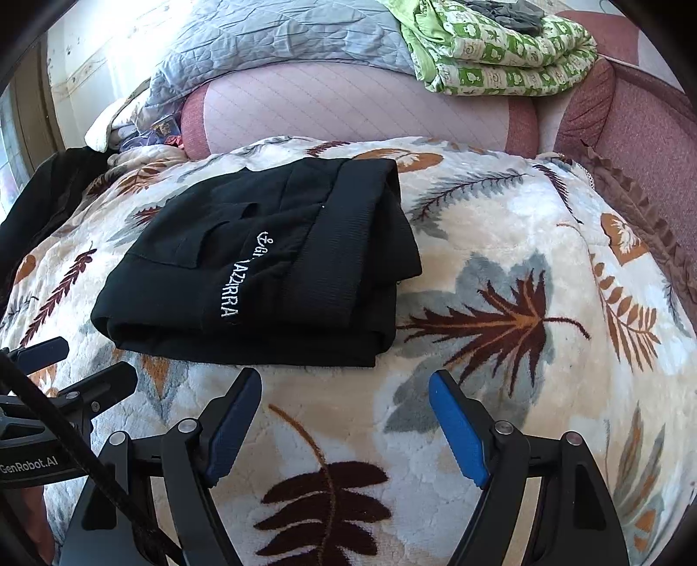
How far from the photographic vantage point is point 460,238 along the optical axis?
205mm

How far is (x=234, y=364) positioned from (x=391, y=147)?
386mm

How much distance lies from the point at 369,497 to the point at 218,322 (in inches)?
4.06

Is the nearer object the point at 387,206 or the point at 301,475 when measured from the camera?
the point at 301,475

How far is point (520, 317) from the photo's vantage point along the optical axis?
5.94 inches

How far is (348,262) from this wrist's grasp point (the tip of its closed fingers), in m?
0.056

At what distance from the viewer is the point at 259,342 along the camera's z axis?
0.131m

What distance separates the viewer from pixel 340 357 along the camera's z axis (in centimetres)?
13.4

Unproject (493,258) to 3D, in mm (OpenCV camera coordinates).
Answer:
(118, -33, 188)

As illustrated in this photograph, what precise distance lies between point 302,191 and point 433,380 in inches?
5.96

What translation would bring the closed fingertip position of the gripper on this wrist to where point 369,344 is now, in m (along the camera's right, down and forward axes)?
(0.011, -0.015, 0.004)

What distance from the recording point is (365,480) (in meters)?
0.101

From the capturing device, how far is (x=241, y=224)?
0.502ft

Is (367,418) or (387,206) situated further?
(387,206)

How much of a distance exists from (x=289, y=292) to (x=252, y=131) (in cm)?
47.5

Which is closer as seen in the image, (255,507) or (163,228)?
(255,507)

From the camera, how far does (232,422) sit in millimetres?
80

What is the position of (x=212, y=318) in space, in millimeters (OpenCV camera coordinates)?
(-59, 8, 109)

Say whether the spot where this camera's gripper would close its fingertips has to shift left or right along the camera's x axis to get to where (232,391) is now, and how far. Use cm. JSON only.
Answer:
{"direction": "left", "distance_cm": 4.4}

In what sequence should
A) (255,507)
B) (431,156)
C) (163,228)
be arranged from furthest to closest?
(431,156), (163,228), (255,507)

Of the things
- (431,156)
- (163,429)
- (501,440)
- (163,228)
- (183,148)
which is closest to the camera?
(501,440)

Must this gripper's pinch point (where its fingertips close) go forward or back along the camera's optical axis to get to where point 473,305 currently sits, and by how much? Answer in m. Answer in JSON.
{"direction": "forward", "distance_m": 0.033}

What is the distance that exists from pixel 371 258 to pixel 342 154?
0.897ft

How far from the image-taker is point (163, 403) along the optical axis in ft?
0.407

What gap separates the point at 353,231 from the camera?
0.144m

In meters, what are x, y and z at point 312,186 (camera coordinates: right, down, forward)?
(-0.023, -0.083, 0.181)

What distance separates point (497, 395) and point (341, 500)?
0.096 m
